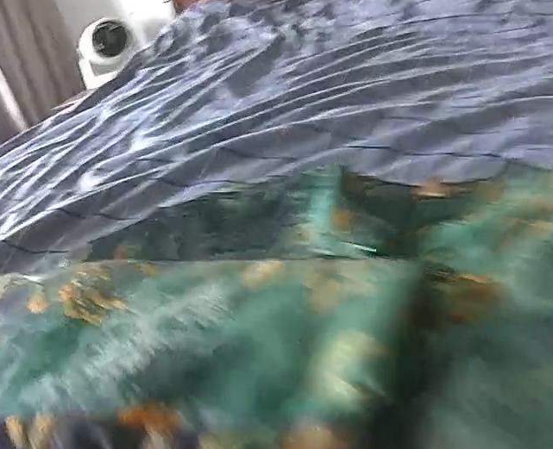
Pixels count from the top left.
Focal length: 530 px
Of the two, the garment at pixel x=192, y=340 and pixel x=395, y=192, which one is farther back?
a: pixel x=395, y=192 b: the garment at pixel x=192, y=340
Answer: a
What's the camera's distance to pixel x=21, y=77?
a: 104.9 centimeters b: 200.2 centimeters
Answer: b
Let me know the depth of pixel x=488, y=292.
a: 51.2 centimeters b: 105.1 centimeters c: 12.1 centimeters d: 24.9 centimeters
Answer: d
am i right that pixel x=72, y=21 is further from camera than pixel x=283, y=51
a: No b: Yes
Answer: b
Please report the distance between the lens and pixel x=241, y=398.
a: 10.0 centimeters b: 21.0 centimeters
Answer: b
From this vantage point, how far off is pixel x=1, y=138?
a: 397.7 centimeters b: 205.0 centimeters c: 771.4 centimeters d: 105.7 centimeters
Answer: b
How far apart are the garment at pixel x=192, y=340 and pixel x=283, y=51 in real space, point to point?
a: 99.9 centimeters b: 143.4 centimeters
Answer: a
Q: distance between pixel x=21, y=77 and pixel x=241, y=398?
a: 113.4 centimeters b: 220.1 centimeters
Answer: b
